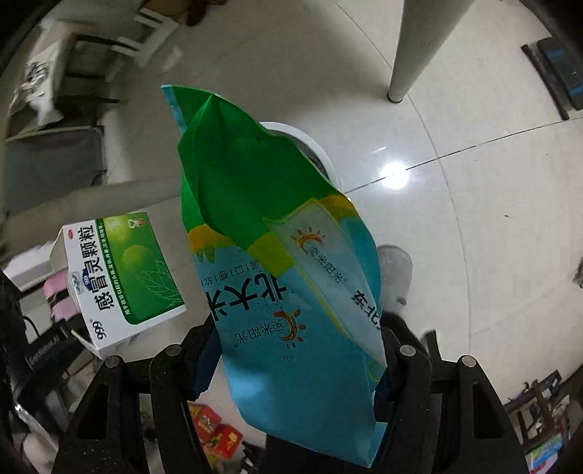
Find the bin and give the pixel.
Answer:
[310,142]

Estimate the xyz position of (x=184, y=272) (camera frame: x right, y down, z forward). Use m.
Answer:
(-0.332, 0.082, 0.652)

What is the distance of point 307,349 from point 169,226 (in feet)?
2.225

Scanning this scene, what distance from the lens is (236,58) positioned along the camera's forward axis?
0.462 metres

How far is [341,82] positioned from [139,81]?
0.826 metres

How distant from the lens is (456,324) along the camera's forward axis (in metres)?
0.470

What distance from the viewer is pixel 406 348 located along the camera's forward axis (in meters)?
0.075

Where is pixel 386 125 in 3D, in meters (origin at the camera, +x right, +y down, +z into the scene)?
(0.213, -0.265, 0.410)

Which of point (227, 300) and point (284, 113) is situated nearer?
point (227, 300)

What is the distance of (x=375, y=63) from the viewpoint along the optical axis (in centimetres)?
37.5

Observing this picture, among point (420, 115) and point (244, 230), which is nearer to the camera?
point (244, 230)

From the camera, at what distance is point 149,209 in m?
0.637

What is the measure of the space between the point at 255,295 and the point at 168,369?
1.76 inches

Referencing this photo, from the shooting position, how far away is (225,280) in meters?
0.086

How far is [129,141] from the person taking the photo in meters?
0.668

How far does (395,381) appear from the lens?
0.212ft

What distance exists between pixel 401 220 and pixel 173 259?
66.1 cm

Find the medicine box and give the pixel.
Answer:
(120, 277)
